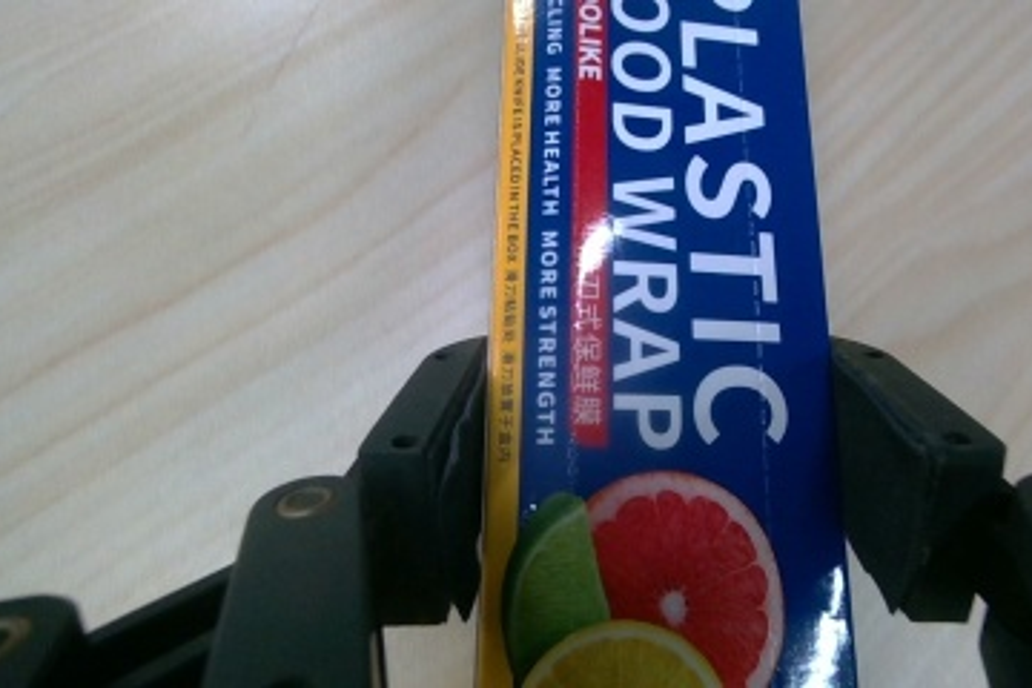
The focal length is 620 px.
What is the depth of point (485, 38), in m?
0.159
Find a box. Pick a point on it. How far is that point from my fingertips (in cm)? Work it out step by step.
Where the fingertips would meet: pixel (646, 385), depth ≈ 11.4 cm
Box: pixel (666, 569), depth ≈ 8.1 cm
Ahead = object depth - fingertip depth = 8.1 - 11.4 = -3.3 cm
Right of the fingertips ≈ 0.0 cm
Down from the fingertips ≈ 2.2 cm
Total distance = √(ahead² + right² + down²) = √((-3.3)² + 0.0² + 2.2²) = 4.0 cm
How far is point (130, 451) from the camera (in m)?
0.127
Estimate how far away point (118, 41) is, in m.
0.146
